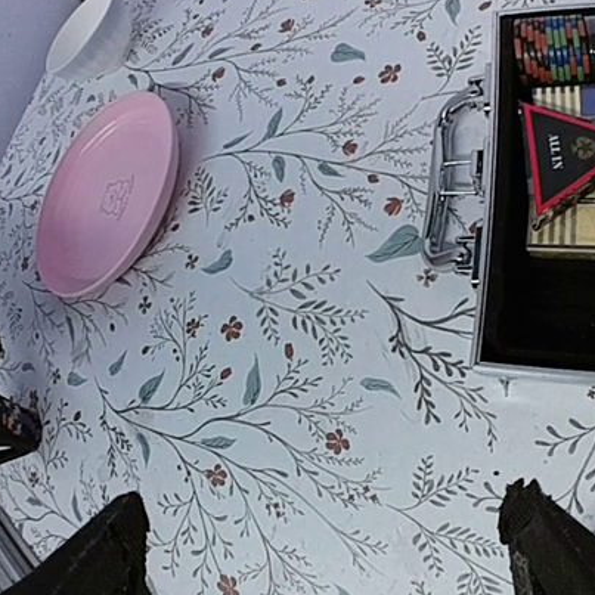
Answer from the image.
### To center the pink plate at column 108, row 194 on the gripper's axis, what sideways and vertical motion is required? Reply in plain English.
The in-plane displacement from the gripper axis to the pink plate at column 108, row 194 amounts to 196 mm to the left and 40 mm down.

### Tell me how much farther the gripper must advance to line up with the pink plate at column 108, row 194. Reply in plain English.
The remaining forward travel before the fingers are even with the pink plate at column 108, row 194 is 362 mm.

